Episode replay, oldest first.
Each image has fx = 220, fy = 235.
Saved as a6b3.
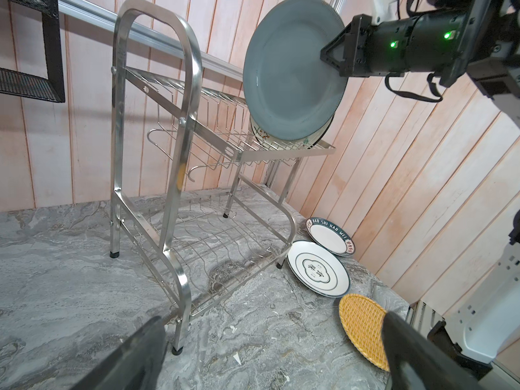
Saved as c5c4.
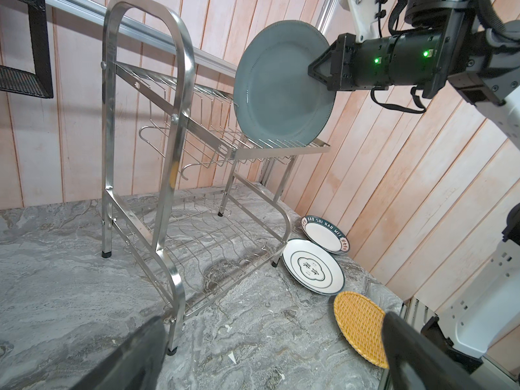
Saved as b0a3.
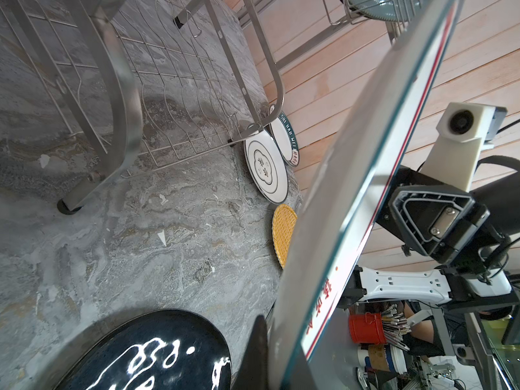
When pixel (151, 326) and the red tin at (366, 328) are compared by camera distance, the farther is the red tin at (366, 328).
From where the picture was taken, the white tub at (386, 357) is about 72.1 cm away.
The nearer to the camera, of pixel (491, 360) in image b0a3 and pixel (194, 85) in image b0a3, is pixel (194, 85) in image b0a3.
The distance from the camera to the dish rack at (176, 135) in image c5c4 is 24.5 cm.
